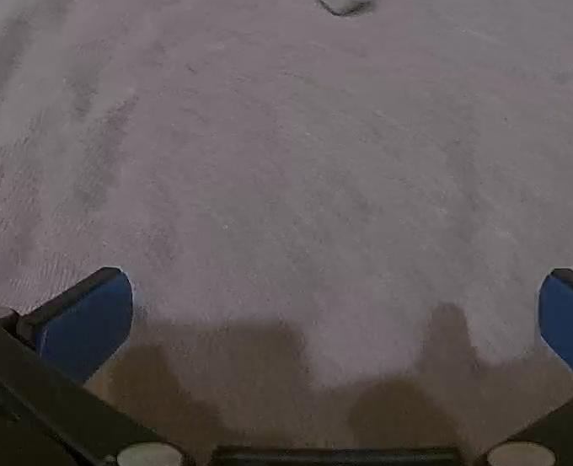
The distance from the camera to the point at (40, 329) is 100 mm.
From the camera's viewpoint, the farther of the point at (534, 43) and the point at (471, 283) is the point at (534, 43).
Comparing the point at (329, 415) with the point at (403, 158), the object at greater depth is the point at (403, 158).
